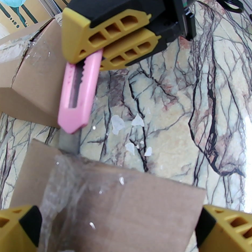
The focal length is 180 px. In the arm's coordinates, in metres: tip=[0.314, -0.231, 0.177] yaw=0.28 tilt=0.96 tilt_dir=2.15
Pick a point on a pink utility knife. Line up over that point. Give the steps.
Pink utility knife: pixel (77, 97)
Going straight down, the gripper lands at: (108, 212)
Error right in the picture ≈ -0.018 m
Error up in the picture ≈ 0.074 m
Picture right, in the arm's axes = (cos(yaw), sin(yaw)) = (cos(0.28), sin(0.28)) = (0.961, 0.276)
Picture up, in the arm's axes = (-sin(yaw), cos(yaw)) = (-0.276, 0.961)
Move = error right × picture right + error up × picture up = -0.018 × (0.961, 0.276) + 0.074 × (-0.276, 0.961) = (-0.038, 0.066) m
Goal = tip + move = (0.314, -0.231) + (-0.038, 0.066) = (0.276, -0.165) m
Length of the move = √((-0.038)² + 0.066²) = 0.076 m
Lined up to begin with (within 0.02 m)? 0.076 ≥ 0.02, so no
